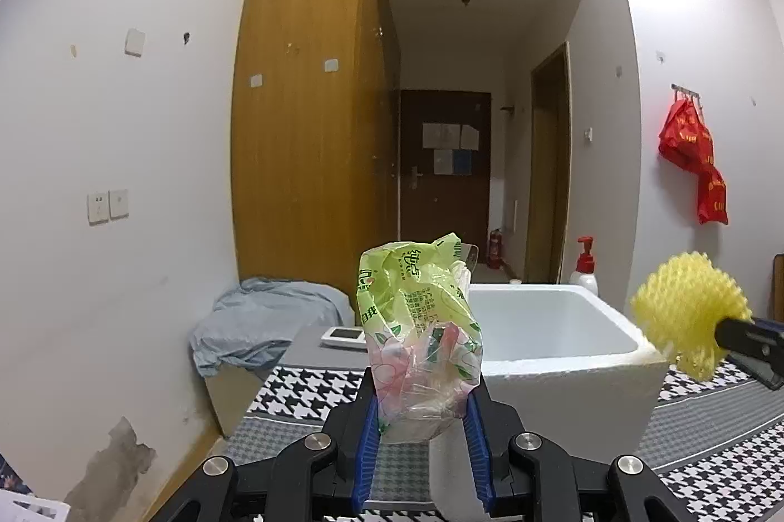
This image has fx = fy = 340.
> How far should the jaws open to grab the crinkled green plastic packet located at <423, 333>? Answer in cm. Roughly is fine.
Around 4 centimetres across.
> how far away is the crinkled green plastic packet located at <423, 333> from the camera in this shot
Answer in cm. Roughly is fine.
Approximately 11 centimetres.
